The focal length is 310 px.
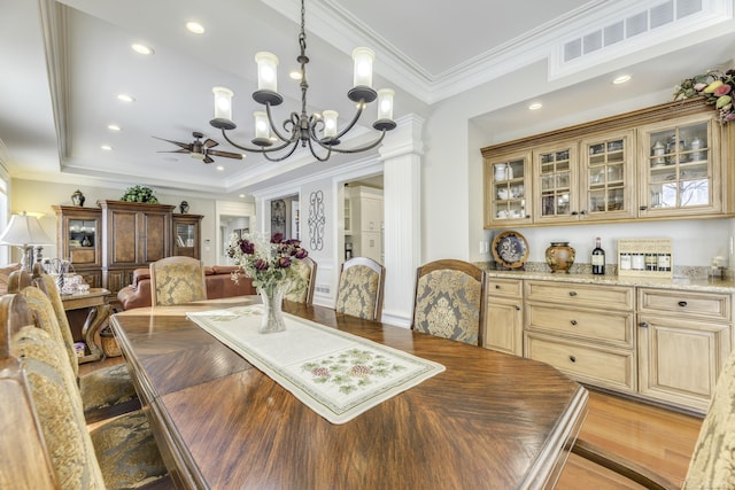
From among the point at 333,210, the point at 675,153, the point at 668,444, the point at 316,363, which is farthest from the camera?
the point at 333,210

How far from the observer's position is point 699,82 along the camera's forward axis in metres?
2.09

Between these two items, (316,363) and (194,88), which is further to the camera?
(194,88)

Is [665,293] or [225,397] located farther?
[665,293]

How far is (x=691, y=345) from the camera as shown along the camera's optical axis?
1.98m

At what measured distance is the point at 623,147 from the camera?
245 cm

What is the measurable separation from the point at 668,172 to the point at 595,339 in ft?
4.45

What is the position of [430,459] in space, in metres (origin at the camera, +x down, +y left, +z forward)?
(0.46, -0.13, 0.66)

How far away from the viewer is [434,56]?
8.46 ft

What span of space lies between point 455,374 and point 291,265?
91 cm

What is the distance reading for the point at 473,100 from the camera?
284cm

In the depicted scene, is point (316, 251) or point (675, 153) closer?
point (675, 153)

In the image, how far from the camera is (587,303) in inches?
92.1

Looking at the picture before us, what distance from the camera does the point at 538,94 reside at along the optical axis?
8.08 feet

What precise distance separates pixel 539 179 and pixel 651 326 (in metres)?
1.42

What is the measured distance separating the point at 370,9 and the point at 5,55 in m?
2.44

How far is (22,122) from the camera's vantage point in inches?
124

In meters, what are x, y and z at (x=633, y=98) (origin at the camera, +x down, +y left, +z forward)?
(-1.21, -2.18, 2.56)

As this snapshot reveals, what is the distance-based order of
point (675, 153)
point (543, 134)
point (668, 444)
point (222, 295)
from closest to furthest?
point (668, 444)
point (675, 153)
point (543, 134)
point (222, 295)

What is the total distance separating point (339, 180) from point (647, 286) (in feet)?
12.6

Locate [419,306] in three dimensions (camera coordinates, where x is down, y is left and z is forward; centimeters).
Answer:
(37, -31, 184)

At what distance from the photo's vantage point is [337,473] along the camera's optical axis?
62cm

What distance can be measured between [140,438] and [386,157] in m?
2.96
